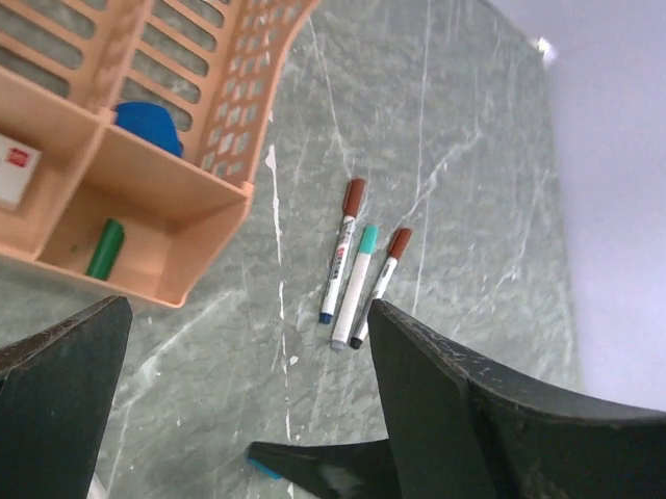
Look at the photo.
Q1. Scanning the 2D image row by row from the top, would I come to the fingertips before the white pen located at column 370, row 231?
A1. no

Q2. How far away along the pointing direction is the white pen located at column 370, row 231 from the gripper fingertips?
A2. about 20.4cm

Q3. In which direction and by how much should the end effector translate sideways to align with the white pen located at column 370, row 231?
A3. 10.2cm to the right

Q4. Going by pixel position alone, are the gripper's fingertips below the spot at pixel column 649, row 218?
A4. yes

